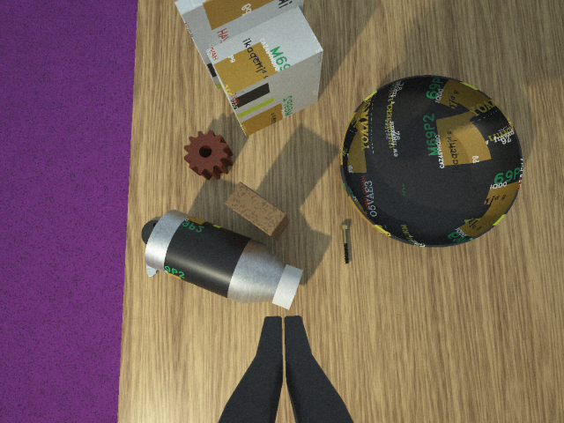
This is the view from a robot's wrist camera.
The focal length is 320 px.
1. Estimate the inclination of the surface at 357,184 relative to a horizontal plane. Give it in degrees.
35
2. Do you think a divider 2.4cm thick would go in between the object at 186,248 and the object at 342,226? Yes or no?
yes
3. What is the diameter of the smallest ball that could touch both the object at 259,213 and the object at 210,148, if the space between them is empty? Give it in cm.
3.1
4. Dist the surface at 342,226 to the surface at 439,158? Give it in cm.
9.6
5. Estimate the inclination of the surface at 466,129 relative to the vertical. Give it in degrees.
53
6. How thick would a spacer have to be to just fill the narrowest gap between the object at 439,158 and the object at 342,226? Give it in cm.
1.8
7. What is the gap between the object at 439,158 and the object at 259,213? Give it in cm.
4.7
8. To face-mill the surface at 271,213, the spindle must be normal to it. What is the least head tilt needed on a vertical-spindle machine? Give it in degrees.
0
